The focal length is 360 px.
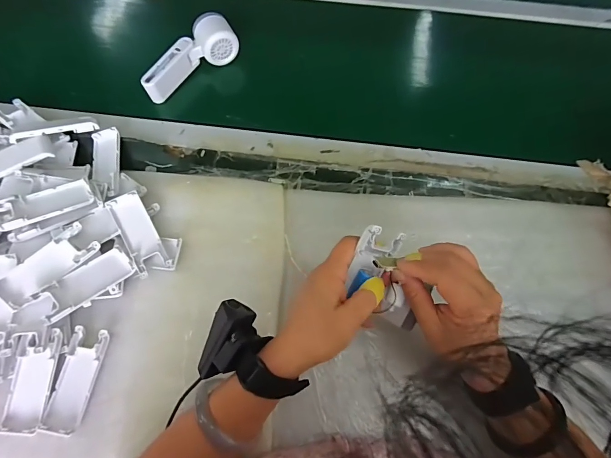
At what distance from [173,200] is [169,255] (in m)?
0.08

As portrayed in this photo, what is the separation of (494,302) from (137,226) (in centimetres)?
39.0

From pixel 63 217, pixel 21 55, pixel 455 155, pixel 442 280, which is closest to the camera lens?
pixel 442 280

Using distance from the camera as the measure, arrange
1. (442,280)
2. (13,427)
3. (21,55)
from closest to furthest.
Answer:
1. (442,280)
2. (13,427)
3. (21,55)

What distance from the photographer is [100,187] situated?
0.46 metres

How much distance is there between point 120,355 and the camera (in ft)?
1.32

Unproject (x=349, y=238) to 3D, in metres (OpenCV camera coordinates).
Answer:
(0.041, 0.009, 0.336)

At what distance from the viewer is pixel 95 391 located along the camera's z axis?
388 millimetres

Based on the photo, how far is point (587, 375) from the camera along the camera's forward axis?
0.40m

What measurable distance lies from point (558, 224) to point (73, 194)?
0.61 meters

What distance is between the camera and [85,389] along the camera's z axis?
1.267 feet

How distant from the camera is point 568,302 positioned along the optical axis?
44.0 centimetres

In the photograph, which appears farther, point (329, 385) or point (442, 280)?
point (329, 385)

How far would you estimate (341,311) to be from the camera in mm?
300

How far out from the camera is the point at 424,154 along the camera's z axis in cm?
52.0

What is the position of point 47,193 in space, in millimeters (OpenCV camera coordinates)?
(-314, -43, 441)

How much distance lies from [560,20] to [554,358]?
1.934 ft

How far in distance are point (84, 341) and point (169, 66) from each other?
0.39 m

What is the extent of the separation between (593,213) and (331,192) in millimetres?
337

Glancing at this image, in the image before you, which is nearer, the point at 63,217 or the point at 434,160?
the point at 63,217

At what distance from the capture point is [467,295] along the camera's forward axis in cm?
28.7

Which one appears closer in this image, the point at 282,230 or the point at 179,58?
the point at 282,230

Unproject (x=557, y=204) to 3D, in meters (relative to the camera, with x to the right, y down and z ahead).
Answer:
(0.333, -0.033, 0.477)
